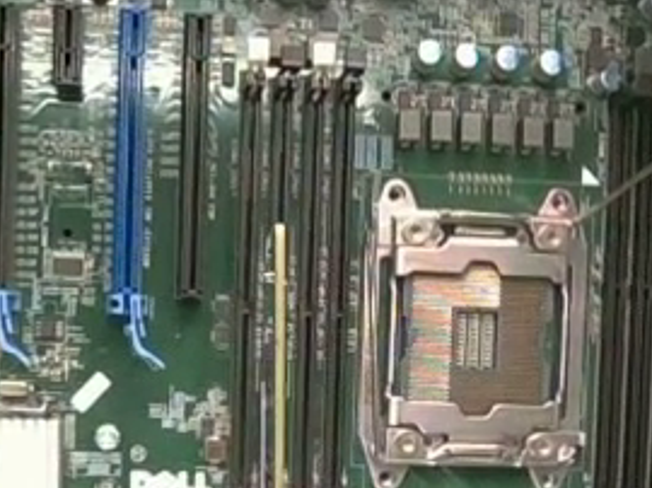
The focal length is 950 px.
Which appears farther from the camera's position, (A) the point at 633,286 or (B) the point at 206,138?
(A) the point at 633,286

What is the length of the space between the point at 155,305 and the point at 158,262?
0.01 meters

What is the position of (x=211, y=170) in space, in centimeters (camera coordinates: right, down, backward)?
(-3.8, -2.3, -31.3)

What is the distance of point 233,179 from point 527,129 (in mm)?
99

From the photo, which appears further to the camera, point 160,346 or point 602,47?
point 602,47

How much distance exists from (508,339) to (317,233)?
7.3cm

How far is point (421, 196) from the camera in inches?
12.81

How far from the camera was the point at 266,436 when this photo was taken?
0.31 m

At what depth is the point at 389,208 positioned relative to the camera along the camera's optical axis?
322 mm

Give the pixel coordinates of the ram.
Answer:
[283,411]

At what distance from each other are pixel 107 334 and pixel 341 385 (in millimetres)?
78

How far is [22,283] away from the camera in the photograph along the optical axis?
29.9 cm

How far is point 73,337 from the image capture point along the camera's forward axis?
0.30 metres

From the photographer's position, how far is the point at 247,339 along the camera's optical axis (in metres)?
0.31

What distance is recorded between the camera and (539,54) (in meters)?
0.34

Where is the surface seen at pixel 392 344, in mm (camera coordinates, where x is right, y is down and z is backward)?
(22, 34, -317)

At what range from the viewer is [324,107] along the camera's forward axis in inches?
12.56

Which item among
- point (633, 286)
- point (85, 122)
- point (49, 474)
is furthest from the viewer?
point (633, 286)
